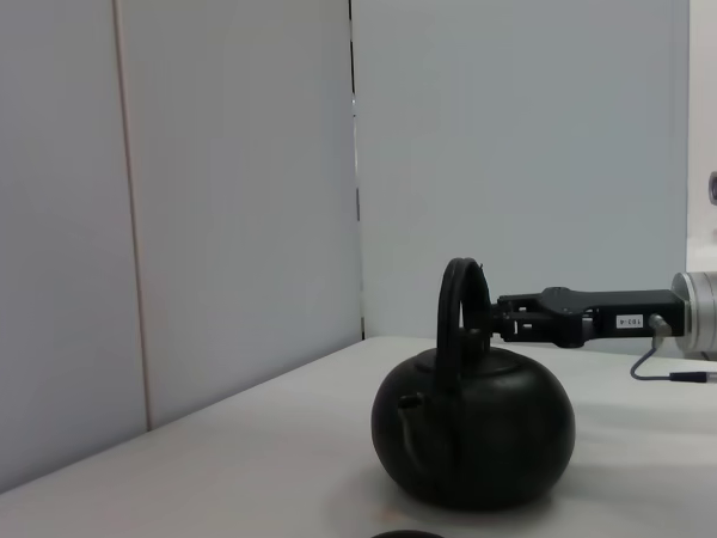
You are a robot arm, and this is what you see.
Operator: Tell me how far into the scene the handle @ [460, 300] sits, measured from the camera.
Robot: around 496 millimetres
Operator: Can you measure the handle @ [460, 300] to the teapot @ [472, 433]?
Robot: around 100 millimetres
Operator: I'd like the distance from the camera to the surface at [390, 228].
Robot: around 956 millimetres
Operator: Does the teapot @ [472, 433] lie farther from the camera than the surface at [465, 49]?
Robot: no
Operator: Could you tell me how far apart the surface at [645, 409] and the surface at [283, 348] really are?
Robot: around 383 millimetres
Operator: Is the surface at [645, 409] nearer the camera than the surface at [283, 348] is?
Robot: yes
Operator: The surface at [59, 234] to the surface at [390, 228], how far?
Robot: around 480 millimetres
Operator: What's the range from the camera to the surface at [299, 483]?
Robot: around 515 millimetres
